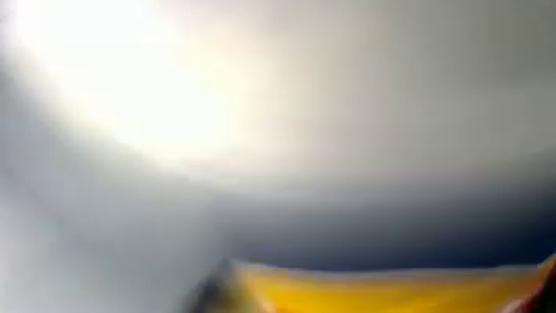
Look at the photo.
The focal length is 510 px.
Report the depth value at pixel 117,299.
around 0.274 m
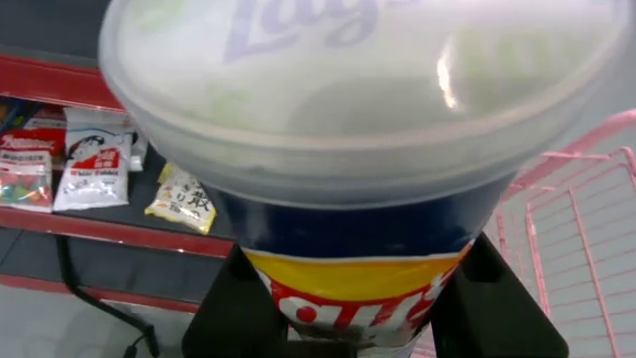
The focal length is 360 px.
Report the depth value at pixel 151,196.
around 0.737 m
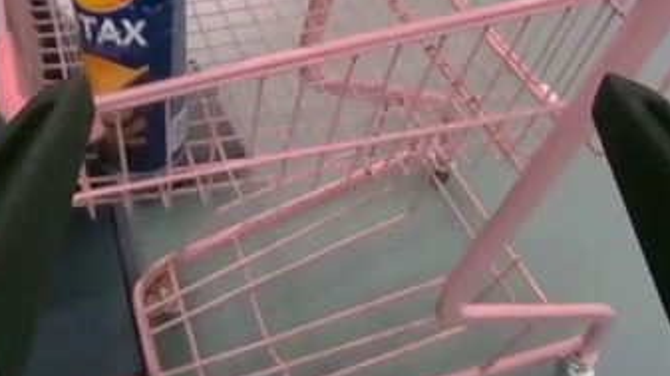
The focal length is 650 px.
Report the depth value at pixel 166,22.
around 0.358 m
